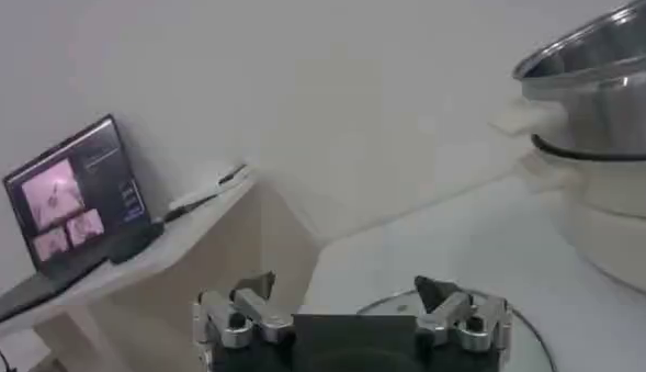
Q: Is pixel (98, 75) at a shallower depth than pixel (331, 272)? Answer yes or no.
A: no
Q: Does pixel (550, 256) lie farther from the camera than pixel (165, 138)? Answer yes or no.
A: no
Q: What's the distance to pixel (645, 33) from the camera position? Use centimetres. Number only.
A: 40.6
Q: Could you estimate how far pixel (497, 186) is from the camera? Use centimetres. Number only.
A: 65.3
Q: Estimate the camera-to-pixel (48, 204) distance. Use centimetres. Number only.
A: 85.5
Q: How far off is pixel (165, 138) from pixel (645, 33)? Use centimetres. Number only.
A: 80.7
